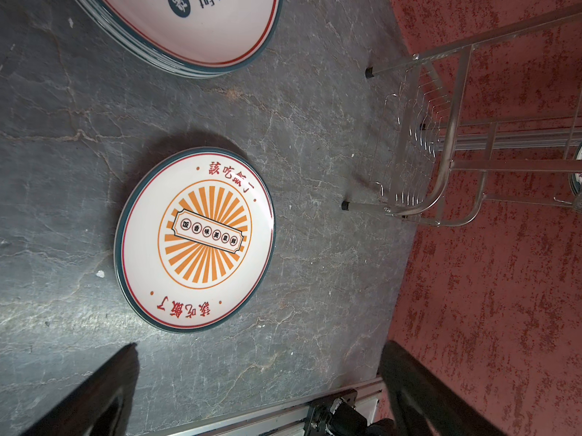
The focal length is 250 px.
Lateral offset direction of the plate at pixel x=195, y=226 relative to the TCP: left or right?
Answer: Left
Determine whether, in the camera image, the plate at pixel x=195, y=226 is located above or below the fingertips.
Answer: Above
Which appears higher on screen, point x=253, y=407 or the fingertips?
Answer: The fingertips
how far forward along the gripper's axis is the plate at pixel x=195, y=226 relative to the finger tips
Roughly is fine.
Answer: About 6 inches
